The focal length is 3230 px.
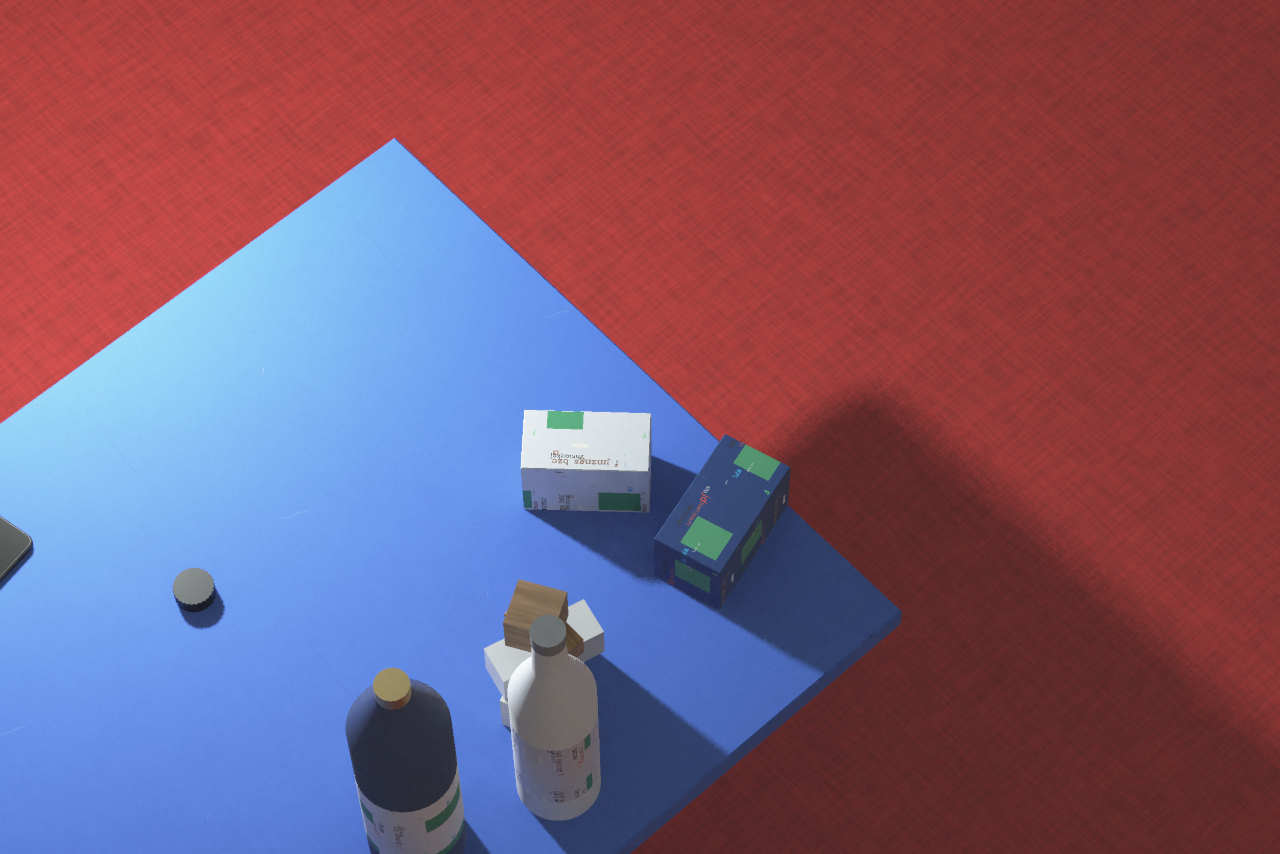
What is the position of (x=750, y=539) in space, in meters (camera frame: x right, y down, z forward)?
(0.101, 0.103, 2.970)

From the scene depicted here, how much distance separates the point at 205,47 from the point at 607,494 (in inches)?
51.55

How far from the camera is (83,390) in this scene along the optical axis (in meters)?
3.11

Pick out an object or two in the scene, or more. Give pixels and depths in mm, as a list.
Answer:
- block [530,608]: 2811 mm
- bottle [406,767]: 2651 mm

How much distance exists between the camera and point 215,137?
4015mm

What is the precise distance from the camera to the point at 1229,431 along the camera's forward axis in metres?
3.79

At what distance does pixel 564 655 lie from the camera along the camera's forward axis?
8.746ft

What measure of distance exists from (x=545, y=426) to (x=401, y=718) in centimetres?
45.4

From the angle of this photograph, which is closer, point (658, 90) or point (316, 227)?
point (316, 227)

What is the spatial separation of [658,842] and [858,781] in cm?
23.2

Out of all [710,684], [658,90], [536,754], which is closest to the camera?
[536,754]

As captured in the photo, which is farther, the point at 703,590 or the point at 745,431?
the point at 745,431

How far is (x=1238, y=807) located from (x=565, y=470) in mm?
1000

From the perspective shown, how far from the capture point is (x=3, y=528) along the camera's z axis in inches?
119.21

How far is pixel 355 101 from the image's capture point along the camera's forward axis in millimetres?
4041

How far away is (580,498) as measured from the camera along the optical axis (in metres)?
3.02

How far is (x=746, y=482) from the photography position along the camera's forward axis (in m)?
2.97

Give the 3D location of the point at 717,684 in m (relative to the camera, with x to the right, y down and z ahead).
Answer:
(0.071, 0.235, 2.950)
